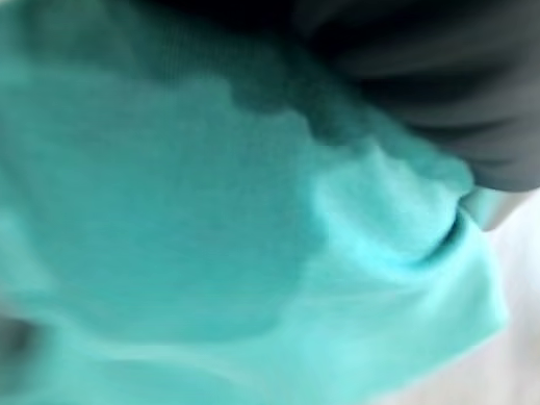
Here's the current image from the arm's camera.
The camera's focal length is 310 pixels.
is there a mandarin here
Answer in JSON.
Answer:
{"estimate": false}
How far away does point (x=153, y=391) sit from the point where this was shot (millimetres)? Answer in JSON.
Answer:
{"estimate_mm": 128}
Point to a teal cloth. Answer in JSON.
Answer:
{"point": [189, 248]}
